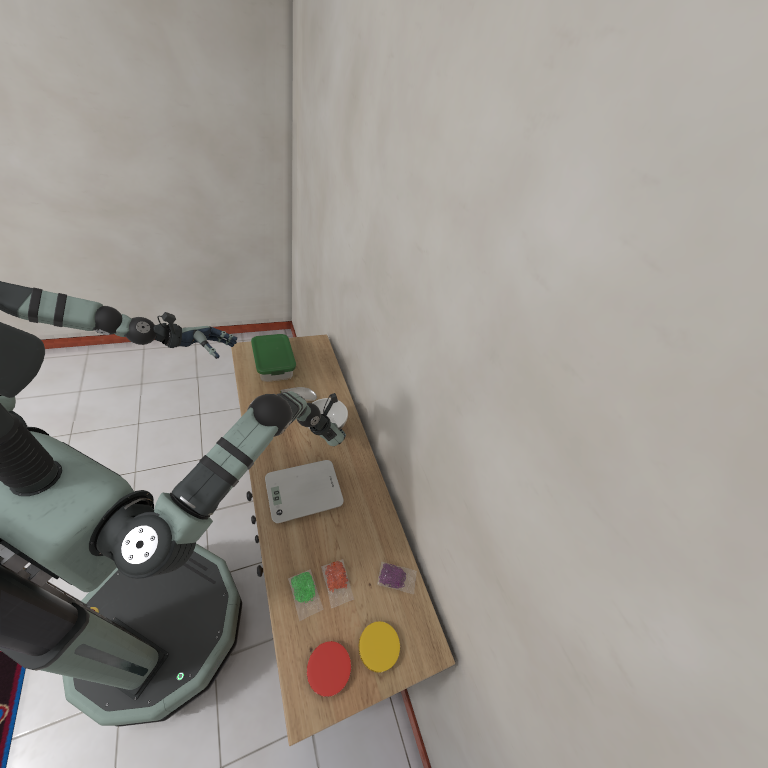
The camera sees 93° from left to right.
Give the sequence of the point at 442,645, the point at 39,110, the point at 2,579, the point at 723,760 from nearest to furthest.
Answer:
1. the point at 723,760
2. the point at 2,579
3. the point at 442,645
4. the point at 39,110

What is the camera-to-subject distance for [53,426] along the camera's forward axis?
1.875 metres

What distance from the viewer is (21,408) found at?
6.260 ft

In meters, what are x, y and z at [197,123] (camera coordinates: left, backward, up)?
(0.860, -1.674, 1.202)

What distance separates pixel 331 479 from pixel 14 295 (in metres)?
0.888

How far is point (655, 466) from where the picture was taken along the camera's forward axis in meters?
0.413

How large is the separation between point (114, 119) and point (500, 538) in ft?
7.160

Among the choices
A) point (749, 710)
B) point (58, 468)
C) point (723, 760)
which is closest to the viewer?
point (749, 710)

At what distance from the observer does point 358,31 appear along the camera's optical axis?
966 mm

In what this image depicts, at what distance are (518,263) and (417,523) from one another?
0.785 metres

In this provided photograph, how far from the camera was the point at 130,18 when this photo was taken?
1.380 meters

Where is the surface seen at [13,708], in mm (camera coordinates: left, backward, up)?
(1224, -1198, -1072)

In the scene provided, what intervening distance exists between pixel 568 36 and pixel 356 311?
0.935 metres

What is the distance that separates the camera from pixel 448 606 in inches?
37.41

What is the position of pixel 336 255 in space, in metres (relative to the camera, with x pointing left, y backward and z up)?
(0.187, -1.429, 0.506)

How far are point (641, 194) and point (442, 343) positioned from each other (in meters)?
0.449

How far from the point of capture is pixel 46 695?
48.62 inches

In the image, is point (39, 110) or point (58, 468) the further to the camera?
point (39, 110)

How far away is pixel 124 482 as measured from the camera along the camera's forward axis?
0.666m

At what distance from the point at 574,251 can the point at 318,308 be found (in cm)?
150.3

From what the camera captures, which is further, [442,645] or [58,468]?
[442,645]

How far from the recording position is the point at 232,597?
1.316 meters

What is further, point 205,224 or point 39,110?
point 205,224
